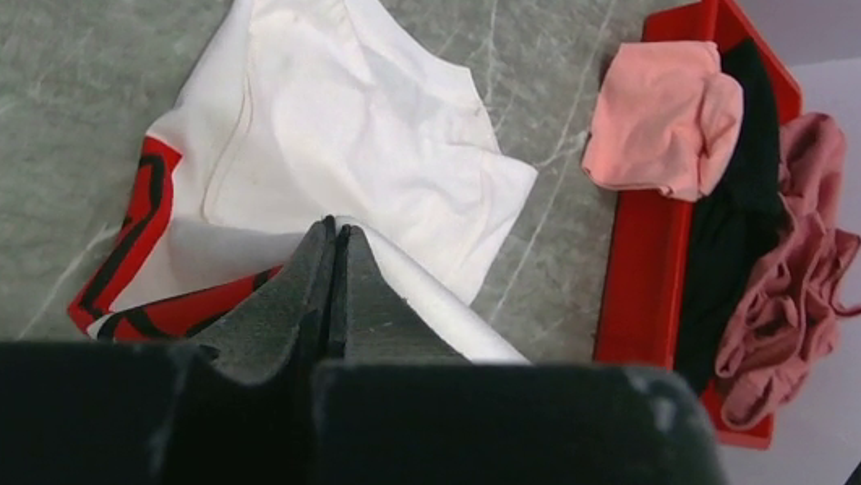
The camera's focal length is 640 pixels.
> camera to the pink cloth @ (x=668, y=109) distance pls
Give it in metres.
0.587 metres
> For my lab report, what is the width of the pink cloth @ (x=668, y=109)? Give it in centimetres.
12.5 centimetres
